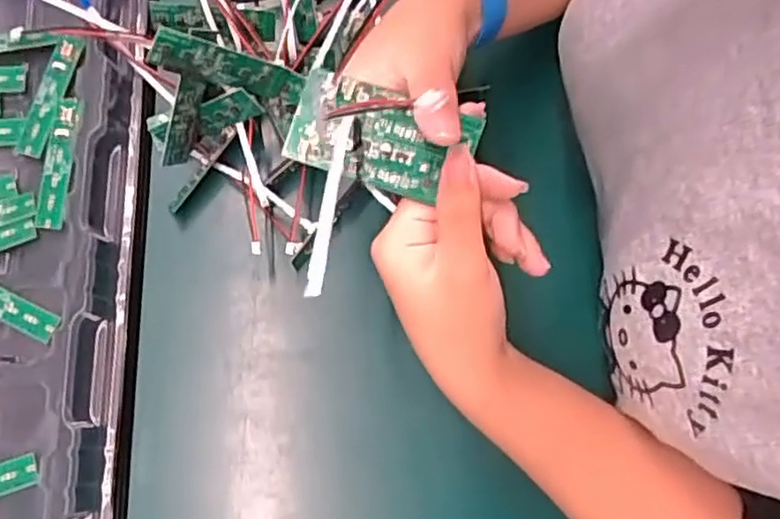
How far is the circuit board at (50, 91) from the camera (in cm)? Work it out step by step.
Opposite edges: (72, 40), (26, 156)
Actual size ≈ 7.9 cm
Apparent size = √((72 − 26)² + (156 − 40)²) = 125 px
Focal length ≈ 650 px
Distance from the camera = focal length × actual size / apparent size = 650 × 7.9 / 125 = 41.1 cm
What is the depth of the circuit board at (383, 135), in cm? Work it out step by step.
Opposite edges: (298, 104), (477, 151)
Actual size ≈ 8.5 cm
Apparent size = √((477 − 298)² + (151 − 104)²) = 185 px
Distance from the camera = focal length × actual size / apparent size = 650 × 8.5 / 185 = 29.9 cm
